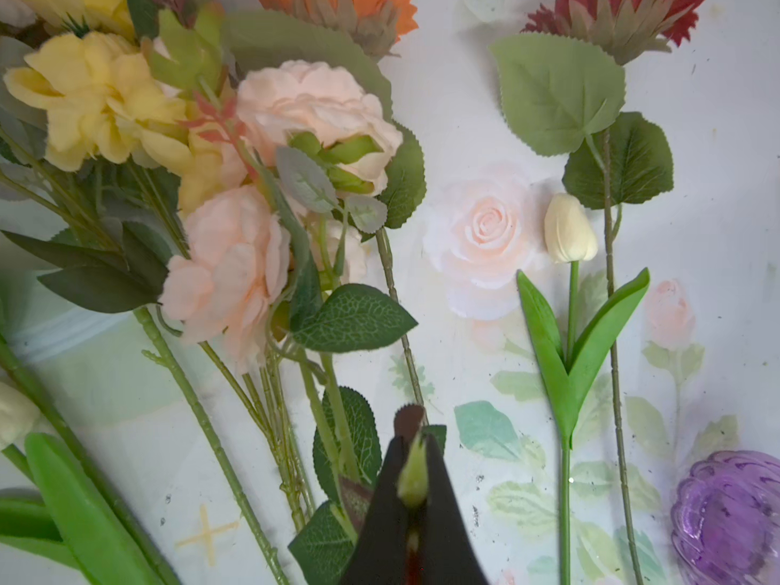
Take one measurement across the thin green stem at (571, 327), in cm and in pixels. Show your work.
Real size ≈ 6.6 cm
Edges: (569, 367), (576, 261)
Size in the image = sqrt((576 - 569)^2 + (367 - 261)^2) = 106 px
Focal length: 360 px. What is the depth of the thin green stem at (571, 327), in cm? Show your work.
Distance from the camera = focal length * real size / size in the image = 360 * 6.6 / 106 = 22.4 cm
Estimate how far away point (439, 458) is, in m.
0.084
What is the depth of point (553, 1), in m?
0.282
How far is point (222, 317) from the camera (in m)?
0.130
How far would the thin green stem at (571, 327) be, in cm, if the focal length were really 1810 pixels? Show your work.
Distance from the camera = focal length * real size / size in the image = 1810 * 6.6 / 106 = 112.7 cm
